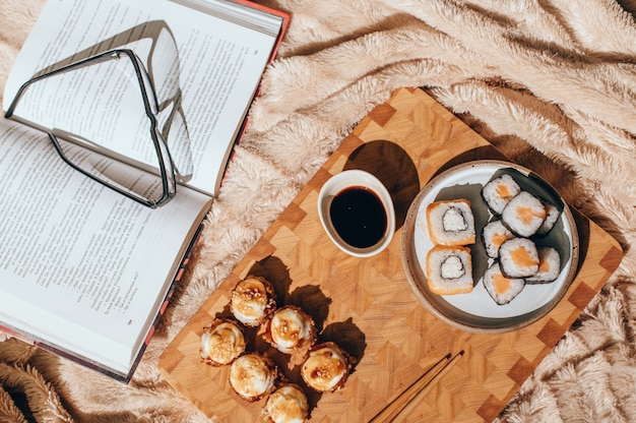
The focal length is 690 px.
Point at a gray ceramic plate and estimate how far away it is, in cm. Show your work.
Location: (479, 299)
Endpoints: (438, 175), (529, 323)
Span in pixels = sqrt((529 - 438)^2 + (323 - 175)^2) = 174 px
Physical span ≈ 15.9 cm
Depth = focal length * physical span / span in pixels = 690 * 15.9 / 174 = 63.1 cm
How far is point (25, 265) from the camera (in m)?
0.657
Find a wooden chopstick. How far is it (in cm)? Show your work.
Location: (425, 390)
Endpoints: (395, 421), (462, 350)
Span in pixels = sqrt((462 - 395)^2 + (421 - 350)^2) = 98 px
Physical span ≈ 9.0 cm
Depth = focal length * physical span / span in pixels = 690 * 9.0 / 98 = 63.4 cm
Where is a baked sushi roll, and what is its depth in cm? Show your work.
Location: (253, 301)
Endpoints: (245, 324), (260, 277)
Span in pixels = sqrt((260 - 245)^2 + (324 - 277)^2) = 49 px
Physical span ≈ 4.6 cm
Depth = focal length * physical span / span in pixels = 690 * 4.6 / 49 = 64.8 cm
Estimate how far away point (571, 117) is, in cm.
69.6
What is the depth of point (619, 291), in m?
0.703
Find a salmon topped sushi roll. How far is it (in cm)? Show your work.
Location: (501, 285)
Endpoints: (486, 272), (516, 296)
Span in pixels = sqrt((516 - 486)^2 + (296 - 272)^2) = 38 px
Physical span ≈ 3.5 cm
Depth = focal length * physical span / span in pixels = 690 * 3.5 / 38 = 63.6 cm
